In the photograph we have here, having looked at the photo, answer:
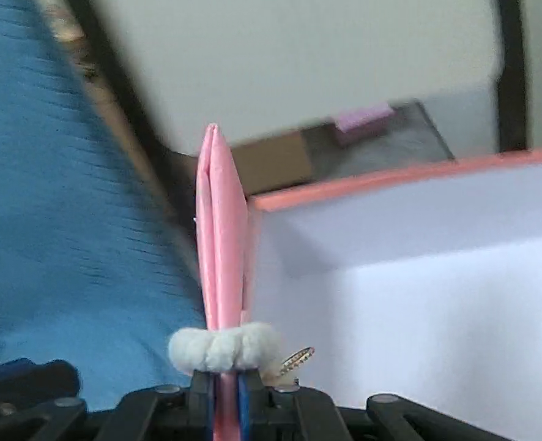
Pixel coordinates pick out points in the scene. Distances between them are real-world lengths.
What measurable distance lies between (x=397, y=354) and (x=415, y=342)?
0.019 meters

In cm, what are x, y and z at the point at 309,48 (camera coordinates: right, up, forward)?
(3.0, 12.6, 31.1)

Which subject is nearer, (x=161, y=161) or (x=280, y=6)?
(x=280, y=6)

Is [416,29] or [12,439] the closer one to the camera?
[12,439]

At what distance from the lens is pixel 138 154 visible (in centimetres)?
36.6

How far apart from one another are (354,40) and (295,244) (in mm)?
201

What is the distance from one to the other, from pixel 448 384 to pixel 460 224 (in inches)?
5.78

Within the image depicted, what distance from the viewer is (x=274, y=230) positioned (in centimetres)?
41.4

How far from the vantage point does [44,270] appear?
48.3 cm

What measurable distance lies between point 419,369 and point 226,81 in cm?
28.5

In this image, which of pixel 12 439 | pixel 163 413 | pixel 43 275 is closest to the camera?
pixel 12 439

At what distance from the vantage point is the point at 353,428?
0.265 ft

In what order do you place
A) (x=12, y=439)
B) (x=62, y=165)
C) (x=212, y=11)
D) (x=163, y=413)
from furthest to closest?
(x=62, y=165) > (x=212, y=11) > (x=163, y=413) > (x=12, y=439)

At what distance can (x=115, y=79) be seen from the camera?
31.8 cm

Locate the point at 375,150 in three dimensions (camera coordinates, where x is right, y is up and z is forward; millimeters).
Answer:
(283, 187, 1170)

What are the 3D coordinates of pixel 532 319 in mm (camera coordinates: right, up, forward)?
(237, -83, 345)

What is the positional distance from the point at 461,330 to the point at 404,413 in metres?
0.326

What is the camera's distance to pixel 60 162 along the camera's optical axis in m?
0.364

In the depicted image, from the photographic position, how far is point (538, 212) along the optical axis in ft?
1.217

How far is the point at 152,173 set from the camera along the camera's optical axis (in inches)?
14.90

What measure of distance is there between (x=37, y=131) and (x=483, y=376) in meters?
0.433

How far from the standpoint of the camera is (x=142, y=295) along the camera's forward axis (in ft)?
1.611
